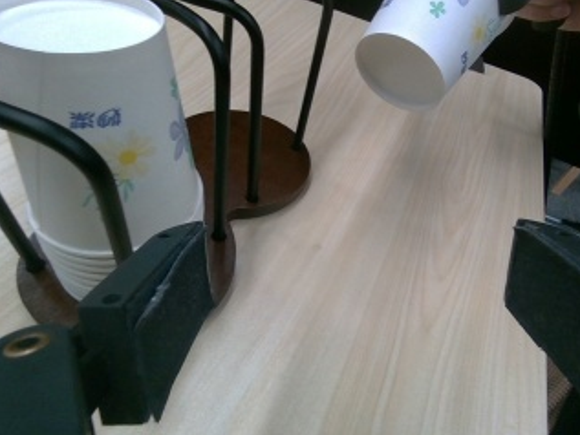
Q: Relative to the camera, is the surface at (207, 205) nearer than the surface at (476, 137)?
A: yes
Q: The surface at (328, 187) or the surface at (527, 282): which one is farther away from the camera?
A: the surface at (328, 187)
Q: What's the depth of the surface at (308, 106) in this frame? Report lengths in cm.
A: around 27.2 centimetres
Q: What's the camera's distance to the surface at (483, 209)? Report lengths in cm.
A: around 29.8 centimetres
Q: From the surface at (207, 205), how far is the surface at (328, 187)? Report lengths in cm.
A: around 9.1 centimetres
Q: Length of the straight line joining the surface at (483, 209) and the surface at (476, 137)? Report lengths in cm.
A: around 10.0 centimetres
